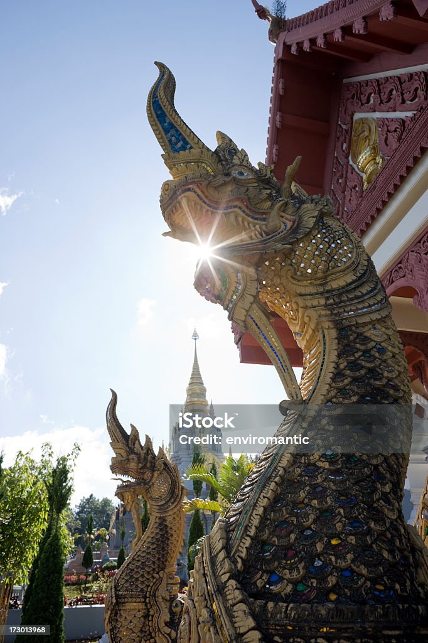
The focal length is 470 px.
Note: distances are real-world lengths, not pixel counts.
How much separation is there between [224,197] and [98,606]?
501 inches

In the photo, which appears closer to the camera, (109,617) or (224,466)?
(109,617)

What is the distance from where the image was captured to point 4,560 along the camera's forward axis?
358 inches

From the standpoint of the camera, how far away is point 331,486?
1.00 metres

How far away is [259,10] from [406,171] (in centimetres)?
231

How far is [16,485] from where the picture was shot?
1017 cm

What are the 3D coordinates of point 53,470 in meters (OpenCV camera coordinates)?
(-3.54, 3.28, 10.30)

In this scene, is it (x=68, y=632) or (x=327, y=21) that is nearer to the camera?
(x=327, y=21)

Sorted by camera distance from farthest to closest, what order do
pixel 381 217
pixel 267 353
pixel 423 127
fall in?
pixel 381 217
pixel 423 127
pixel 267 353

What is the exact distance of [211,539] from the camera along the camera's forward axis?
1.01m

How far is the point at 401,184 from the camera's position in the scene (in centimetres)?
367

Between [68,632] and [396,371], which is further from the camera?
[68,632]

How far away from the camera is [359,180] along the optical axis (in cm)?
446

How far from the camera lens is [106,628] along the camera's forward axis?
2197 mm

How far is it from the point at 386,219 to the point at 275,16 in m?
2.25

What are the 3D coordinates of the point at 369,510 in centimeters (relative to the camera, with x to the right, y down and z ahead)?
(32, 39, 97)

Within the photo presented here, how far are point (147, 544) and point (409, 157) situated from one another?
323cm

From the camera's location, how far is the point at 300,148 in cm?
509

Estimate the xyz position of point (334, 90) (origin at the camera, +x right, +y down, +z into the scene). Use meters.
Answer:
(1.25, -2.39, 4.84)

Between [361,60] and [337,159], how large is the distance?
3.04ft

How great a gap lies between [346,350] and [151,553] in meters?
1.95

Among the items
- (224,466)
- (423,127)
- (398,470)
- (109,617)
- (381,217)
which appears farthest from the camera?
(224,466)

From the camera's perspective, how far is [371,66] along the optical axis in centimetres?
416
